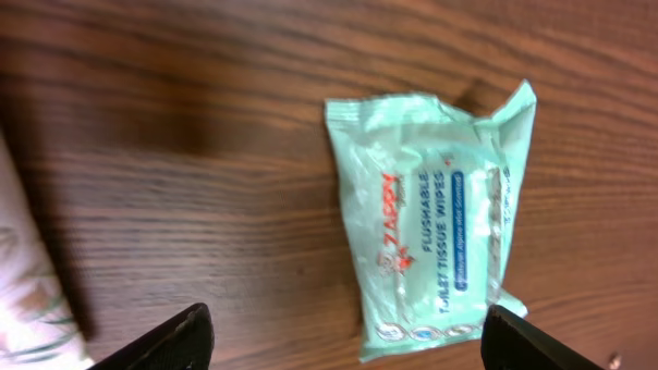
how far forward must the claw go to be level with the crinkly green packet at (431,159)
Give it in centimetres. Just the number.
6

Is the crinkly green packet to your left, gripper-wise?
no

